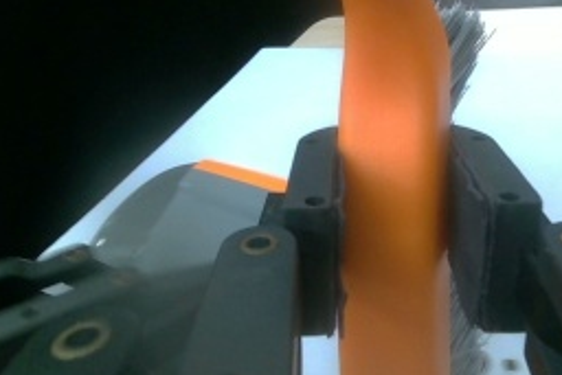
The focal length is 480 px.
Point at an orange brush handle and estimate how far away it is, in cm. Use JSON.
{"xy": [396, 69], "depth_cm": 8.7}
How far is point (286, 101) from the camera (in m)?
0.463
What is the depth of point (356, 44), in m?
0.088
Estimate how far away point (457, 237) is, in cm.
8.7
